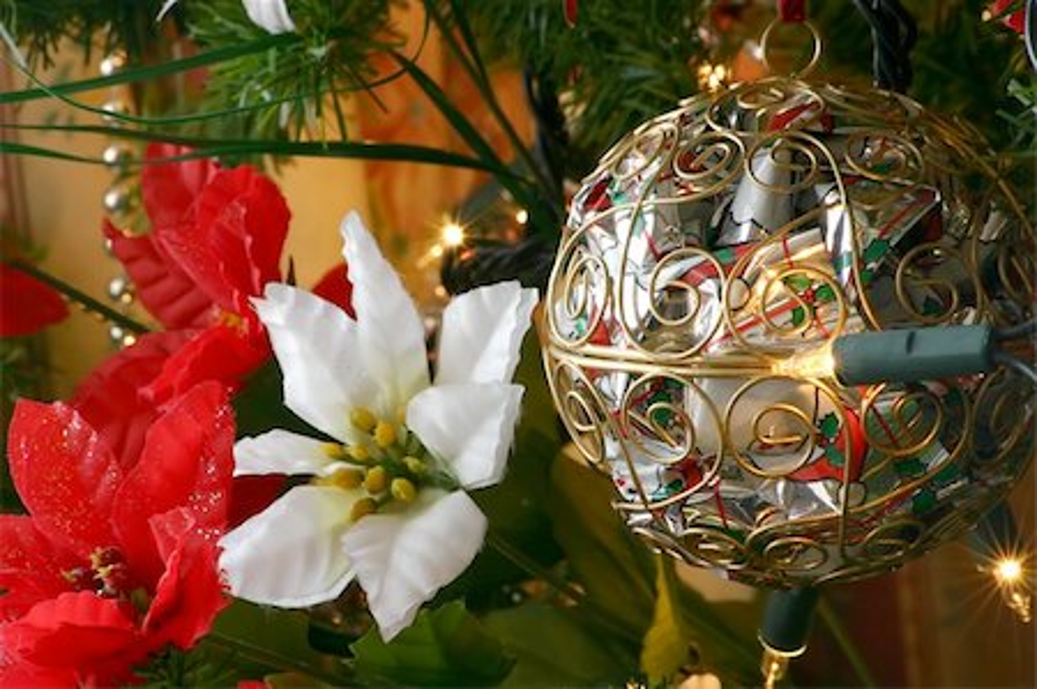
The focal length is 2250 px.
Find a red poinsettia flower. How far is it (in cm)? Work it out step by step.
Location: (206, 263)
Endpoints: (201, 160), (208, 376)
Apparent span = √((208 - 201)² + (376 - 160)²) = 216 px
Physical span ≈ 4.6 cm
Distance from the camera = focal length × physical span / apparent span = 2250 × 4.6 / 216 = 47.9 cm
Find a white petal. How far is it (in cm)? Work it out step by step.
Location: (383, 319)
Endpoints: (353, 213), (406, 399)
Apparent span = √((406 - 353)² + (399 - 213)²) = 193 px
Physical span ≈ 3.7 cm
Distance from the camera = focal length × physical span / apparent span = 2250 × 3.7 / 193 = 43.1 cm
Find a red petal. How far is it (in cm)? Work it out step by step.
Location: (178, 475)
Endpoints: (132, 568), (222, 388)
Apparent span = √((222 - 132)² + (568 - 388)²) = 201 px
Physical span ≈ 4.0 cm
Distance from the camera = focal length × physical span / apparent span = 2250 × 4.0 / 201 = 44.8 cm
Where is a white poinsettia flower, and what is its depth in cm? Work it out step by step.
Location: (379, 441)
Endpoints: (319, 602), (466, 293)
Apparent span = √((466 - 319)² + (602 - 293)²) = 342 px
Physical span ≈ 6.5 cm
Distance from the camera = focal length × physical span / apparent span = 2250 × 6.5 / 342 = 42.8 cm
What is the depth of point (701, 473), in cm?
39.4
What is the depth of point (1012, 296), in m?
0.395
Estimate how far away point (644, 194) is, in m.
0.398
